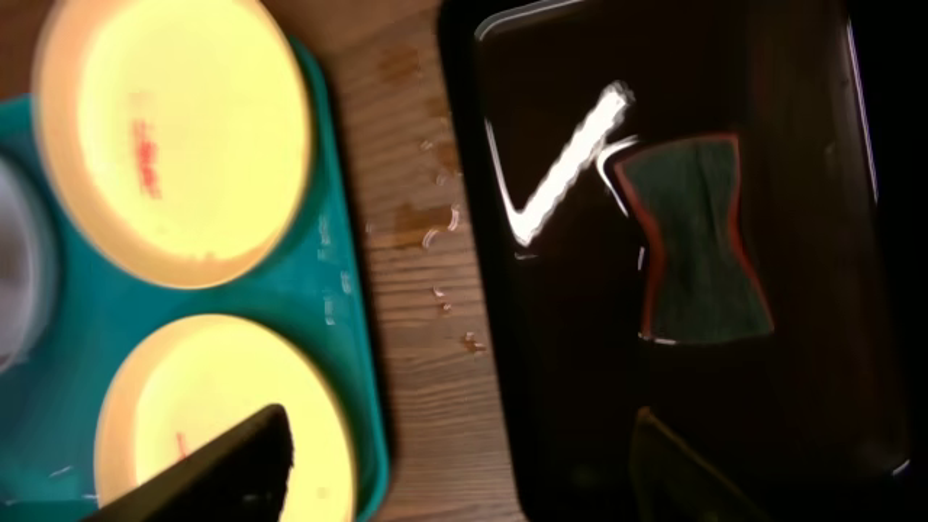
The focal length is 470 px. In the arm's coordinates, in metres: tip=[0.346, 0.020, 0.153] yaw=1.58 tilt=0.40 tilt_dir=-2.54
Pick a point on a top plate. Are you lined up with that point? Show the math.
Top plate: pixel (171, 108)
Going straight down, the gripper lands at: (531, 296)
Offset right in the picture ≈ -0.222 m
Offset up in the picture ≈ 0.107 m
Picture right, in the arm's axes = (cos(yaw), sin(yaw)) = (cos(1.58), sin(1.58)) = (-0.009, 1.000)
Picture up, in the arm's axes = (-sin(yaw), cos(yaw)) = (-1.000, -0.009)
Move = offset right × picture right + offset up × picture up = -0.222 × (-0.009, 1.000) + 0.107 × (-1.000, -0.009) = (-0.105, -0.223) m
Goal = tip + move = (0.346, 0.020) + (-0.105, -0.223) = (0.241, -0.203) m
Length of the move = √((-0.105)² + (-0.223)²) = 0.246 m
Lined up (within 0.02 m)? 0.246 ≥ 0.02, so no
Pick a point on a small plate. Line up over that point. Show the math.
Small plate: pixel (213, 369)
Going straight down, the gripper lands at: (531, 296)
Offset right in the picture ≈ -0.200 m
Offset up in the picture ≈ -0.056 m
Picture right, in the arm's axes = (cos(yaw), sin(yaw)) = (cos(1.58), sin(1.58)) = (-0.009, 1.000)
Picture up, in the arm's axes = (-sin(yaw), cos(yaw)) = (-1.000, -0.009)
Move = offset right × picture right + offset up × picture up = -0.200 × (-0.009, 1.000) + (-0.056) × (-1.000, -0.009) = (0.058, -0.199) m
Goal = tip + move = (0.346, 0.020) + (0.058, -0.199) = (0.404, -0.179) m
Length of the move = √(0.058² + (-0.199)²) = 0.207 m
Already lined up (within 0.02 m)? 0.207 ≥ 0.02, so no
